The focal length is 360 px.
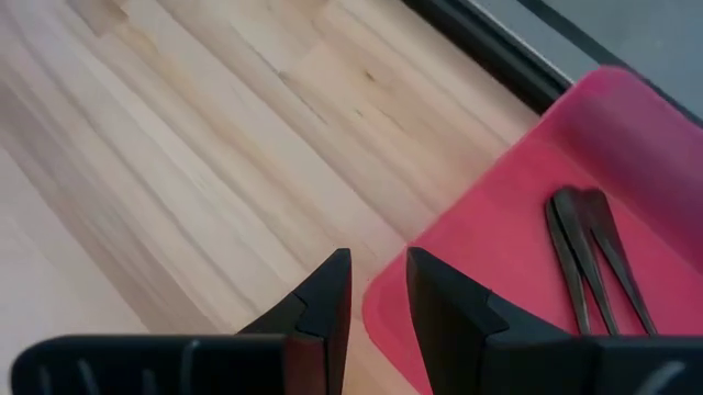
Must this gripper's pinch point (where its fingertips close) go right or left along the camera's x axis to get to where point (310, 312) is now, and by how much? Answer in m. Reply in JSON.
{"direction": "left", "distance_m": 0.018}

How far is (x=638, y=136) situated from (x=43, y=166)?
356 mm

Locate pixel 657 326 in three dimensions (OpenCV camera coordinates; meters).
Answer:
(0.185, 0.076, 0.211)

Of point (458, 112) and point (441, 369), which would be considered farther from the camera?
point (458, 112)

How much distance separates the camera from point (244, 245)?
0.217m

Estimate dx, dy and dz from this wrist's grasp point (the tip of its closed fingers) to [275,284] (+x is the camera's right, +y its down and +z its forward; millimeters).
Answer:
(-55, 32, 103)

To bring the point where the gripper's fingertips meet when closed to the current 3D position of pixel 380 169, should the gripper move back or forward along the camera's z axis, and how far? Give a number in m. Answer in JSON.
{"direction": "forward", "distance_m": 0.124}

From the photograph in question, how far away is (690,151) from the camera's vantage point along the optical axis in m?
0.179

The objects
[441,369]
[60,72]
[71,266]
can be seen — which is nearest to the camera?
[441,369]

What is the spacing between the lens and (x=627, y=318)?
0.211 metres

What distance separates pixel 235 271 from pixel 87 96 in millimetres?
160

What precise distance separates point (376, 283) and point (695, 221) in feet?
0.613

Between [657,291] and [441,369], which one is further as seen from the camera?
[657,291]

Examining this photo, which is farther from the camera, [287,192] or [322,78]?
[322,78]

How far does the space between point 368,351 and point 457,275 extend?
14.0 cm

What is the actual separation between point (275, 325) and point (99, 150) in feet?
0.760

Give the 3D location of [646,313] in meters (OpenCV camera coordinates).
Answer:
(0.176, 0.068, 0.208)

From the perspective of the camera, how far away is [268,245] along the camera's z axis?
218 mm

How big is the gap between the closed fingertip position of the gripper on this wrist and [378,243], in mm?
112

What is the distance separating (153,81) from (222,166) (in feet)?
0.266

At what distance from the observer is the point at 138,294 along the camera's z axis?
8.16 inches

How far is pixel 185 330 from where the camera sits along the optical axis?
0.203m

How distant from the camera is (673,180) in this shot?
0.195 metres

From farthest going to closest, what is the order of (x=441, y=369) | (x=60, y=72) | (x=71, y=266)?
(x=60, y=72)
(x=71, y=266)
(x=441, y=369)

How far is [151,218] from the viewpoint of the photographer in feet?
0.719

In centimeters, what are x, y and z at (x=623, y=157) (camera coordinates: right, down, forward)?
(16.4, -2.5, 21.0)

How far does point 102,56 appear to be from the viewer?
0.246 m
